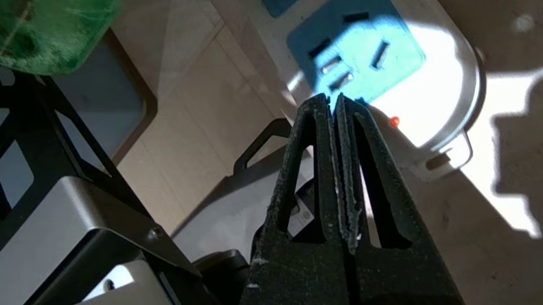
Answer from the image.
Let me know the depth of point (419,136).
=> 13.3 centimetres
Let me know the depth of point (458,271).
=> 13.7 centimetres
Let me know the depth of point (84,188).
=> 33.3 centimetres
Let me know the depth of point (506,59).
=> 12.7 centimetres
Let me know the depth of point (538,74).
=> 12.2 centimetres
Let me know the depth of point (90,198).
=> 32.9 centimetres
